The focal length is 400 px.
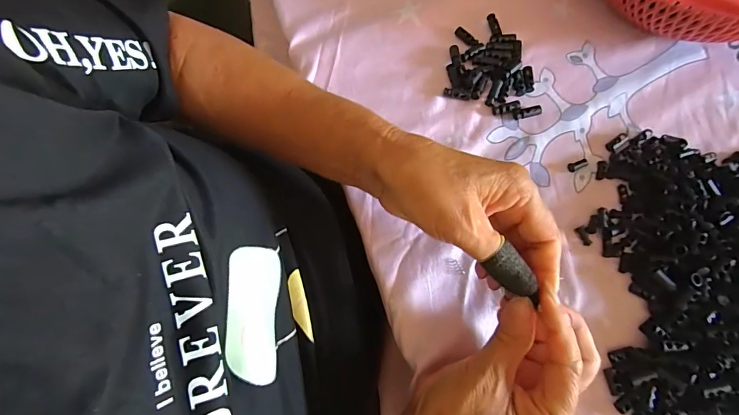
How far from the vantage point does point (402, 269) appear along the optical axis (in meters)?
0.325

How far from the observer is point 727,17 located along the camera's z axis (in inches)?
12.11

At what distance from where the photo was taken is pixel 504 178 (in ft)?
0.782

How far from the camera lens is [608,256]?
1.061 ft

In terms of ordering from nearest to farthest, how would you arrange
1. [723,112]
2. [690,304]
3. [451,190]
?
[451,190] → [690,304] → [723,112]

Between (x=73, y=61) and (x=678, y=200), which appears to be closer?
(x=73, y=61)

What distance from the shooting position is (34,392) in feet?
0.461

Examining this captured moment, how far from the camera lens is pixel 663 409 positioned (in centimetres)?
27.4

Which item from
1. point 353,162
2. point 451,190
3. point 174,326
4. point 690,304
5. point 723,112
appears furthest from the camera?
point 723,112

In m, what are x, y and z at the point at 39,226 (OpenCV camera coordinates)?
(-0.125, 0.007, 0.151)

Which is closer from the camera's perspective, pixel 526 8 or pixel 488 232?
pixel 488 232

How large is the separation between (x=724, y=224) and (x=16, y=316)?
0.431 metres

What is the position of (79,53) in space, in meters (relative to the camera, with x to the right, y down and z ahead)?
(-0.158, -0.084, 0.217)

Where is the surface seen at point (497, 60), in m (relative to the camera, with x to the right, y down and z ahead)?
(0.122, -0.139, 0.379)

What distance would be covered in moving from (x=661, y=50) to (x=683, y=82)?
0.038m

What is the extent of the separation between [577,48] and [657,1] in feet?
0.235

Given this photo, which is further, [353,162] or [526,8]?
[526,8]

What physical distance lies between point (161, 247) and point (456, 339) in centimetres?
21.3

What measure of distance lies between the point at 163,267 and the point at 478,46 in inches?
13.16

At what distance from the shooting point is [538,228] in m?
0.245

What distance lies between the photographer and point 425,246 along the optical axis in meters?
0.331

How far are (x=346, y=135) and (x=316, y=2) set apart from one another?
0.754 ft

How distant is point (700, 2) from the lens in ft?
0.985
